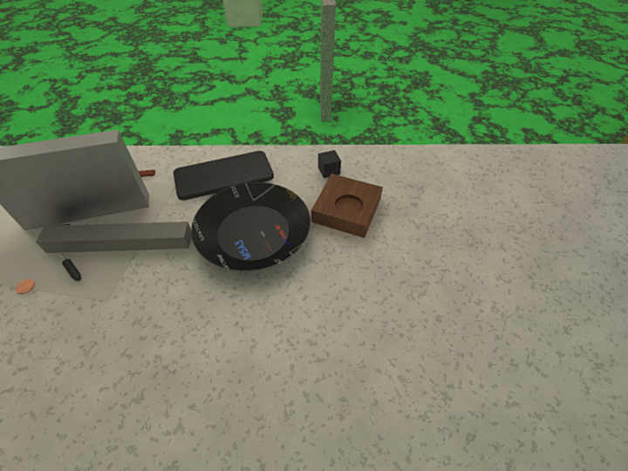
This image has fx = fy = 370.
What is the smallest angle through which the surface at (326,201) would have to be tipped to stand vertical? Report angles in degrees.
90

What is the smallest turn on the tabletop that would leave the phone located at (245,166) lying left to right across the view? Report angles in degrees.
19

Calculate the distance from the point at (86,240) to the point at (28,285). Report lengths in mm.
84

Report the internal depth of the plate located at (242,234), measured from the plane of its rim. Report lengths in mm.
19

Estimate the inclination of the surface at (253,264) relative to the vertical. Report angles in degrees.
57

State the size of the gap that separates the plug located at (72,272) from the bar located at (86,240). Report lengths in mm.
6

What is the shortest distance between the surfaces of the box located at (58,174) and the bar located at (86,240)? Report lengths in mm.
23

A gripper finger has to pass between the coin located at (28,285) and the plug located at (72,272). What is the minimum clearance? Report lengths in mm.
36

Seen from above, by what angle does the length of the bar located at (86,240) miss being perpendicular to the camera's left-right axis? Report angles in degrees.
87

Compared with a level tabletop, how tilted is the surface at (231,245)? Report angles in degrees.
0

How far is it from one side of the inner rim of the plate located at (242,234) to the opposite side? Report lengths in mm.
155

